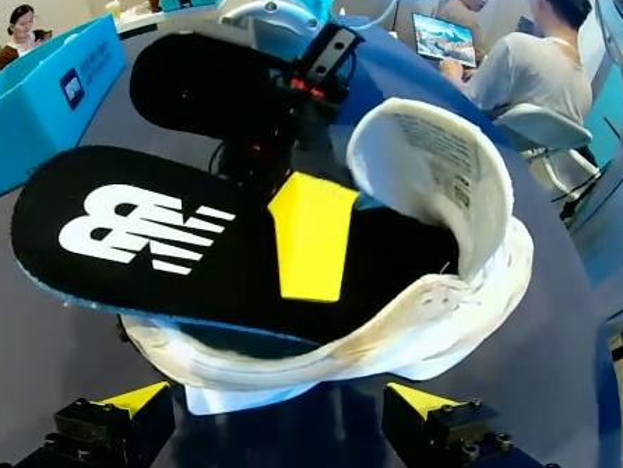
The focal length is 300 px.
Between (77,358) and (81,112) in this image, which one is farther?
(81,112)

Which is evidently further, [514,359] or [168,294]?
[514,359]

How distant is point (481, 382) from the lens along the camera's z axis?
18.2 centimetres

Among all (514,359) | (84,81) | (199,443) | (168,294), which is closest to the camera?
(168,294)

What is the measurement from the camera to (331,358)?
10.1cm

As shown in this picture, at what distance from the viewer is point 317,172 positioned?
107mm

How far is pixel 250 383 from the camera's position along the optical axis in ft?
0.33

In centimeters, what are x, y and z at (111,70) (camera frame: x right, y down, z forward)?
(-35.6, -32.8, 39.9)

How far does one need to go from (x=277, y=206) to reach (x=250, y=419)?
13.7 cm

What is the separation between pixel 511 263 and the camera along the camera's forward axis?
16.1cm

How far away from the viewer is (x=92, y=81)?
13.16 inches

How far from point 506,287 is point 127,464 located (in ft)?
0.68

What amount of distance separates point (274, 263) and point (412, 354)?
89 mm

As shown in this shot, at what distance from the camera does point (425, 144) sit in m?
0.10

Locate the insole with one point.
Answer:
[136, 234]

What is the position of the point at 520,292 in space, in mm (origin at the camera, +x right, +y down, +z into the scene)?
(146, 34, 165)

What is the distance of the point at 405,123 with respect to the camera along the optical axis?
0.10 meters

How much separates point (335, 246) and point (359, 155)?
0.151ft
